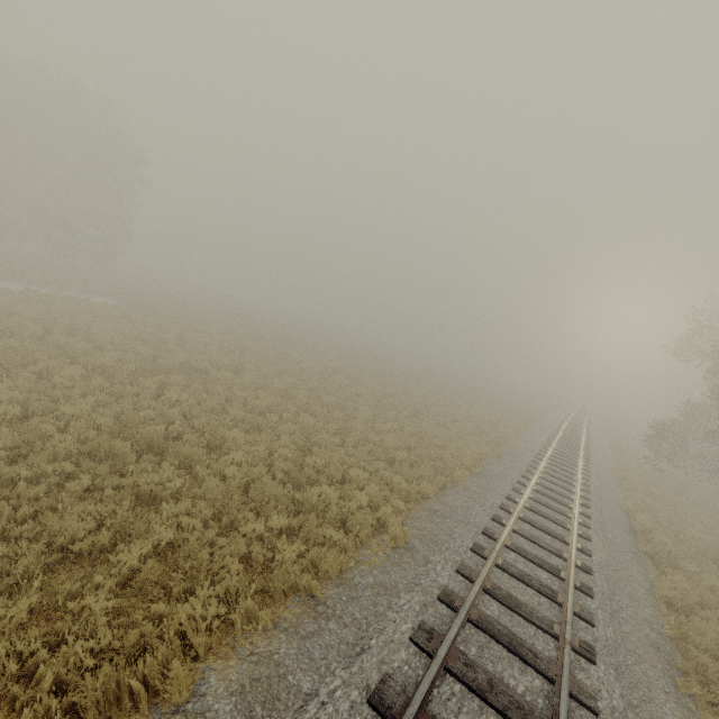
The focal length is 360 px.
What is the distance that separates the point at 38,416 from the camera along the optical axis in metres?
8.82

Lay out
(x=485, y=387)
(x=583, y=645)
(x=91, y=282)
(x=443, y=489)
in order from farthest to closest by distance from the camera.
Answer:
(x=485, y=387)
(x=91, y=282)
(x=443, y=489)
(x=583, y=645)

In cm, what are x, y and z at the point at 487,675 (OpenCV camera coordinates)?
(181, 448, 509)

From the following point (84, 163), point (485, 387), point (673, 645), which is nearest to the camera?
point (673, 645)

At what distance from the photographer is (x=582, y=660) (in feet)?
19.7

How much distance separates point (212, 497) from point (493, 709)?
5969mm

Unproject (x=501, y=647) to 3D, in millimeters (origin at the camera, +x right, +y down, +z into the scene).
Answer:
(2267, 4596, 5734)

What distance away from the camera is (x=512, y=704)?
478cm

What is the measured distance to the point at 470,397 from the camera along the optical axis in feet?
110

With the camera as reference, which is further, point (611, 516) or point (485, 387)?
point (485, 387)

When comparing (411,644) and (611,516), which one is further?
(611,516)

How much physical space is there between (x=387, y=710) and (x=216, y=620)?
8.17 feet

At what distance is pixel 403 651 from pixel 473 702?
1015mm

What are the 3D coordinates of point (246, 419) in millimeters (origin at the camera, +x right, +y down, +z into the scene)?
(-3909, 2081, 12445)

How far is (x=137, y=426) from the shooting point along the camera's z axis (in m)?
9.55

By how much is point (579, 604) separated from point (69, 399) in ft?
45.5

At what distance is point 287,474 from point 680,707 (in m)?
8.66

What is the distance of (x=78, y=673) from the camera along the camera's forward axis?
4.10 metres

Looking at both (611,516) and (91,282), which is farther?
(91,282)

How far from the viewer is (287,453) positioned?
1078 cm
